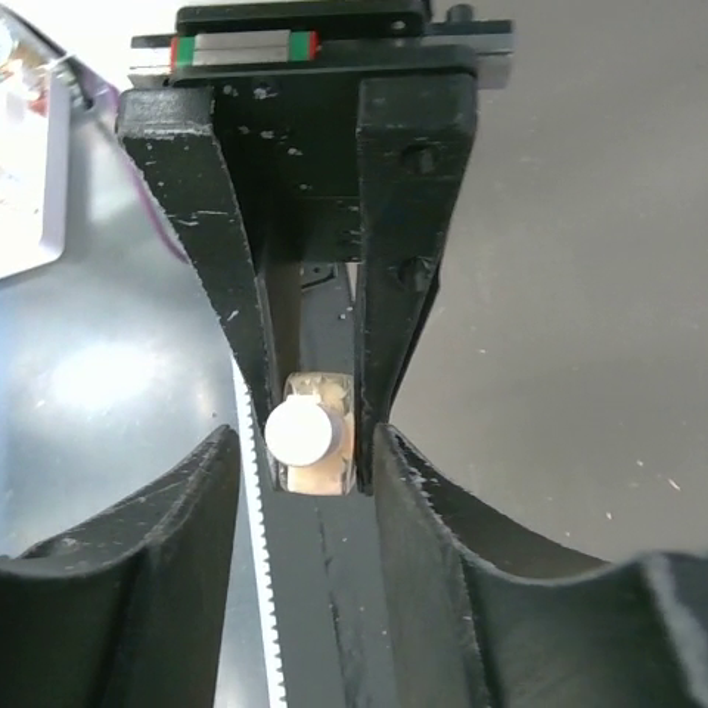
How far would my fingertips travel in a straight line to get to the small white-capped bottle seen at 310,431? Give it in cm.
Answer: 0.5 centimetres.
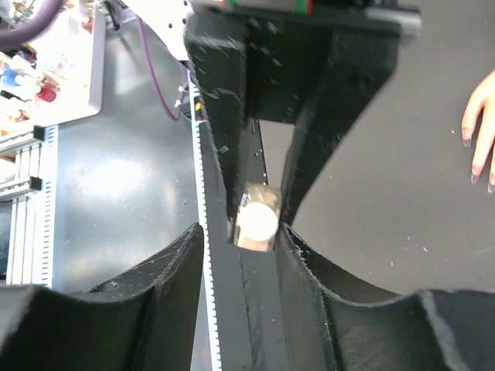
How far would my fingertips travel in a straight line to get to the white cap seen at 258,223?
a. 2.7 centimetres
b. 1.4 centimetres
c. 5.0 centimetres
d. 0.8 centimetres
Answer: a
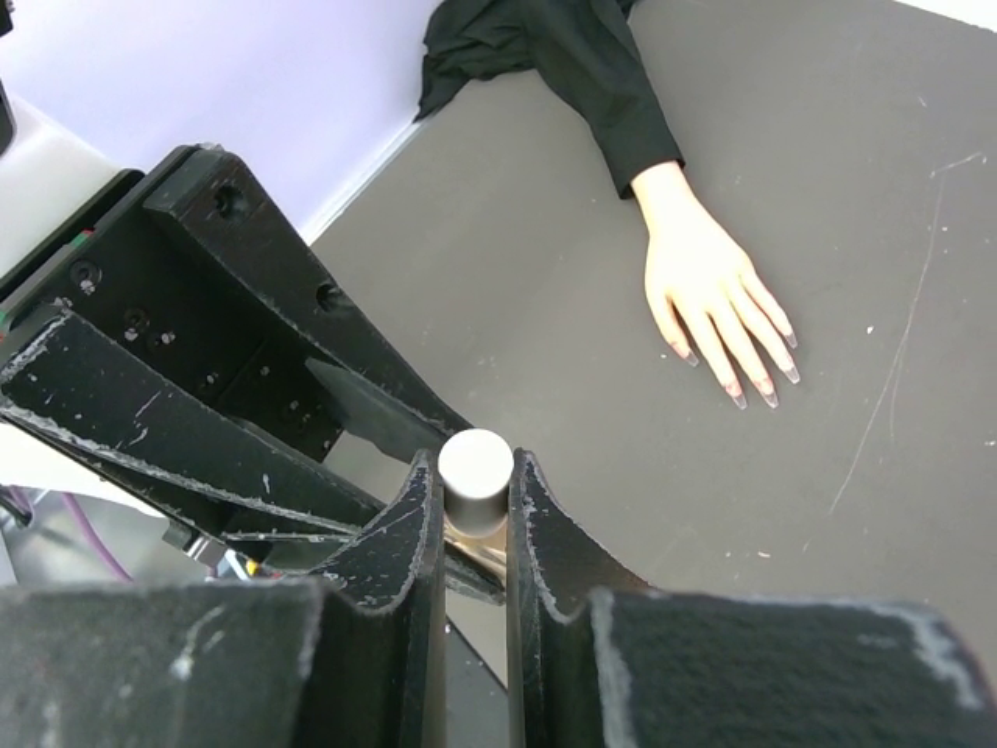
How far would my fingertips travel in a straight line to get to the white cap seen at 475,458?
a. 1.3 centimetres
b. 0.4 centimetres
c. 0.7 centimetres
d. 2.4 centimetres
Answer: d
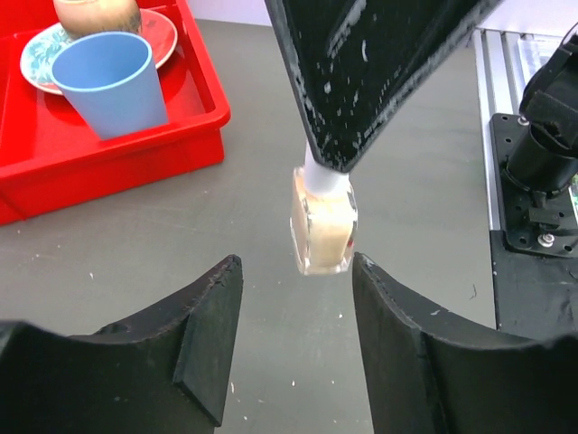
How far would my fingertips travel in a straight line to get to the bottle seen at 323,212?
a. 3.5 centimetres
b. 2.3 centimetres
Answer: a
